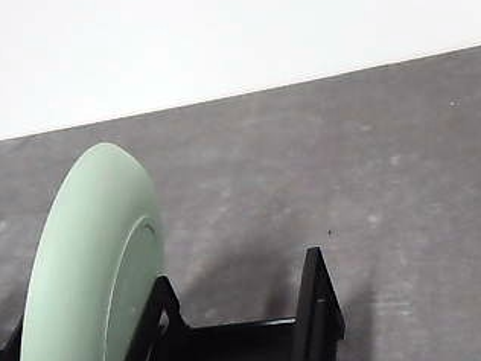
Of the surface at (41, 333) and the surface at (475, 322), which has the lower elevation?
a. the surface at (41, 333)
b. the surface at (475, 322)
b.
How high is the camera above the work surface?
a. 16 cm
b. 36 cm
b.
